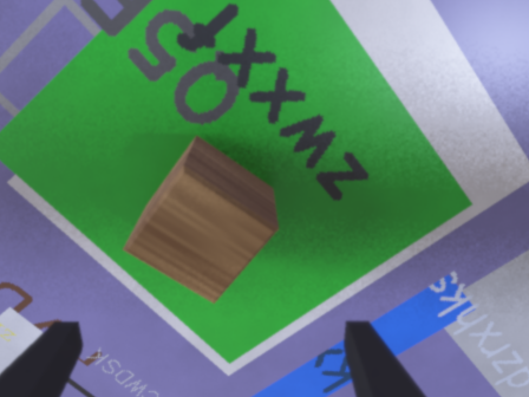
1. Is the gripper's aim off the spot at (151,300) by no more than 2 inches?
no
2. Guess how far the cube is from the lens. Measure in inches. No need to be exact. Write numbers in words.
six inches
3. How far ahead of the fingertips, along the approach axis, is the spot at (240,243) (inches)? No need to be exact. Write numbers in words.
two inches
